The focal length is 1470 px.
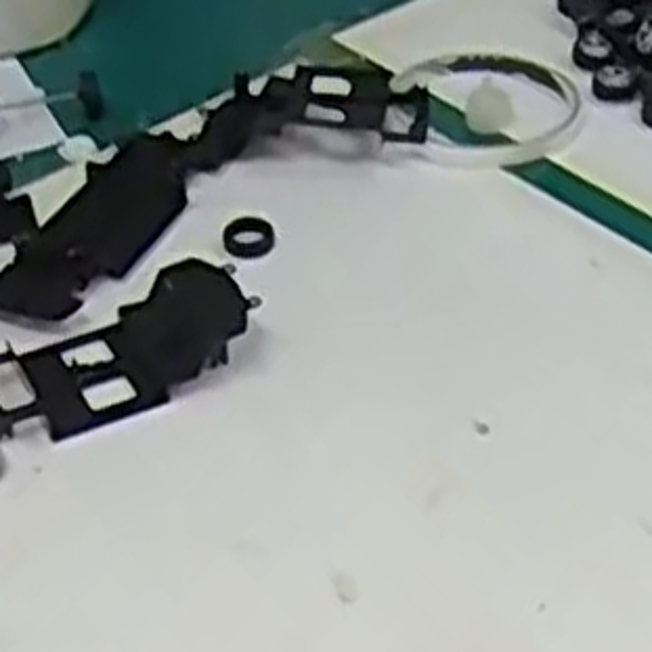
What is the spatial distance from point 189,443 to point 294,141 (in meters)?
0.167

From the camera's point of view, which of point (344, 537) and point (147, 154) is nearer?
point (344, 537)

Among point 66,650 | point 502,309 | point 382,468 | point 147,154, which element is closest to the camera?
point 66,650

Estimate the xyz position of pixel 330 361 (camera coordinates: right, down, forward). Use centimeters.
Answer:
(0.1, 1.2, 50.4)

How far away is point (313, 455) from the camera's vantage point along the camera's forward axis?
1.560 feet

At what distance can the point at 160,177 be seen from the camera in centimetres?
59.4

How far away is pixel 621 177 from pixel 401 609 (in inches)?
9.67

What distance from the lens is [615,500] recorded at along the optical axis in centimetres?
45.7

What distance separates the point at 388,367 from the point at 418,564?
83 mm

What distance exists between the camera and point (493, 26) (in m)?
0.685

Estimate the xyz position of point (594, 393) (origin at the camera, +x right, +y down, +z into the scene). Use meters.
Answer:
(0.090, 0.022, 0.493)

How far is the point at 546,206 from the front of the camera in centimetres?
58.3

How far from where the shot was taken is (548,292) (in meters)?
0.538

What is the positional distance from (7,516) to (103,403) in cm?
5.7

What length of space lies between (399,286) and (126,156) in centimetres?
13.9

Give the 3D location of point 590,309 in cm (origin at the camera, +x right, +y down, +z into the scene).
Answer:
(9.5, -0.6, 52.8)

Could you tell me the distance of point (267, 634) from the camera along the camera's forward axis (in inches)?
16.84

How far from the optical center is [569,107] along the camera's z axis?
0.634 metres

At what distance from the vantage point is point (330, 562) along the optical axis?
446mm

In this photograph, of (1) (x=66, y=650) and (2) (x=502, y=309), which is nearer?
(1) (x=66, y=650)

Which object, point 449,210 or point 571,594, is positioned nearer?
point 571,594

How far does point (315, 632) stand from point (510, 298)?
0.161 m

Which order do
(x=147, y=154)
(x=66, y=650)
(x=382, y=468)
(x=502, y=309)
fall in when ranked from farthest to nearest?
1. (x=147, y=154)
2. (x=502, y=309)
3. (x=382, y=468)
4. (x=66, y=650)
